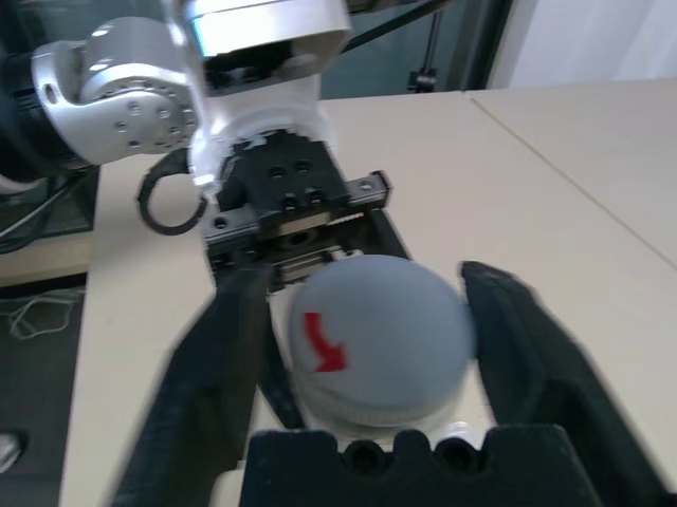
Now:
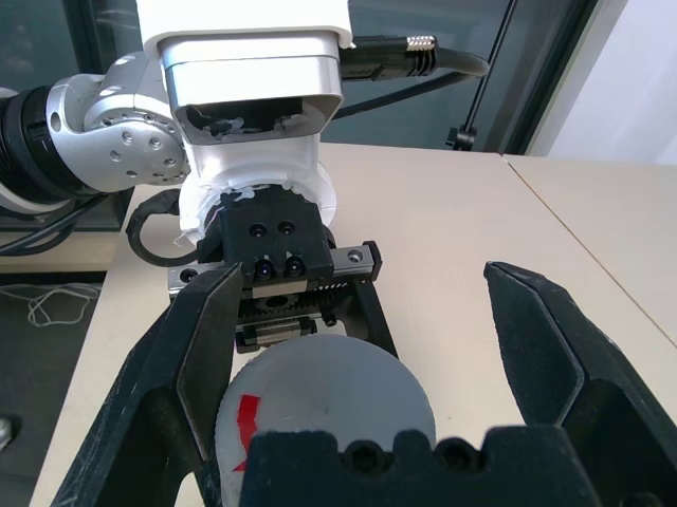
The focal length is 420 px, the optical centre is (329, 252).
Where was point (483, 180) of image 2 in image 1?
[452, 119]
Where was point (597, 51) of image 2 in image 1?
out of view
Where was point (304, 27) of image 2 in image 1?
out of view
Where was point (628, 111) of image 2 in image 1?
[581, 31]
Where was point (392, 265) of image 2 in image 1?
hidden
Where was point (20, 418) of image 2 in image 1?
[26, 431]
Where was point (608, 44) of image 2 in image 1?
out of view
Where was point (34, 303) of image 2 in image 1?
[14, 317]
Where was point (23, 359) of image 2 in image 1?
[17, 374]
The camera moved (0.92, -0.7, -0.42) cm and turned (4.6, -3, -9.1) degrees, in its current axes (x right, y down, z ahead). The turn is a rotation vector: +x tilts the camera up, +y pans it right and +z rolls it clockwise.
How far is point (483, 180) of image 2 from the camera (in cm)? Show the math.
Same point in image 1: (452, 119)
Lens distortion: small
With the camera's turn undone = (452, 119) rotated by (-4.6, 3, 9.1) degrees = (490, 176)
Parallax in x = 490 − 483 = 7 px, too small to triangulate
Estimated depth ≈ 70.9 cm
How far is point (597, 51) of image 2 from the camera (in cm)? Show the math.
Same point in image 1: out of view, so can't triangulate
Estimated depth ≈ 153.3 cm
